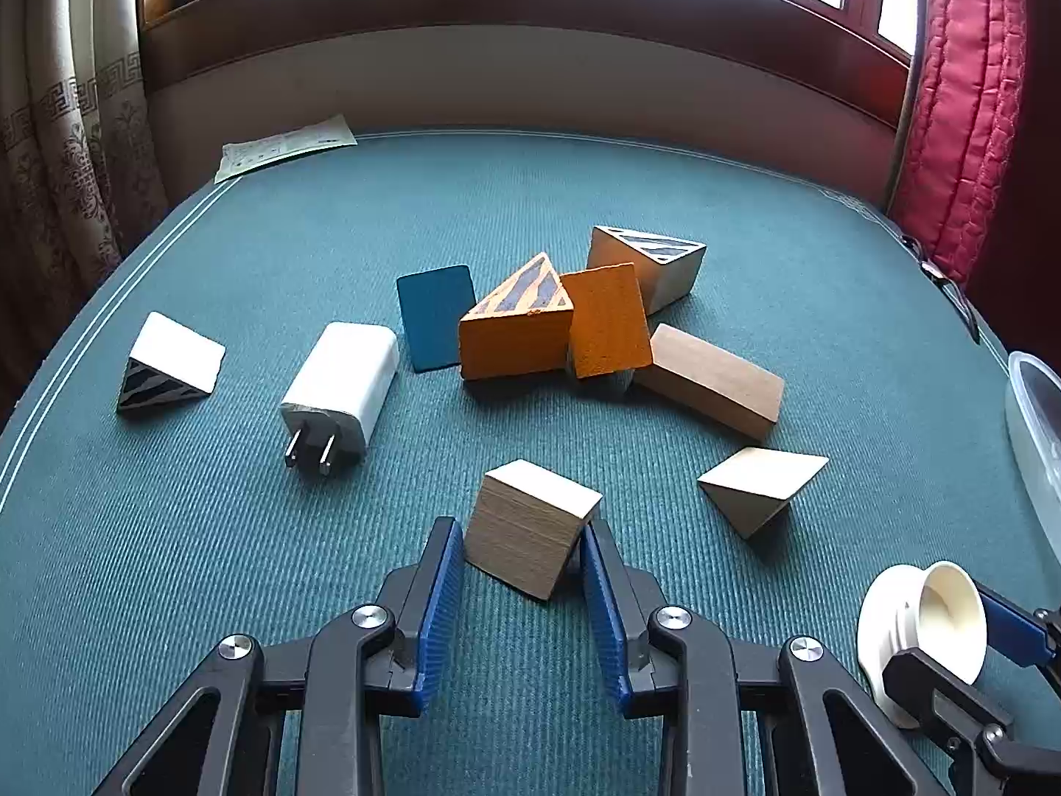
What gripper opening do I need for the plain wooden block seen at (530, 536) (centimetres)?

3.0 cm

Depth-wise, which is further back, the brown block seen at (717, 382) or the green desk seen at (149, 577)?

the brown block

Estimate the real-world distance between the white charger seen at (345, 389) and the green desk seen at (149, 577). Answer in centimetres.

9.8 cm

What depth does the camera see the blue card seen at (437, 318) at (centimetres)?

17.4 cm

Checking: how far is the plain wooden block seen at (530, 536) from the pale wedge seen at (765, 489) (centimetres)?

7.4 cm

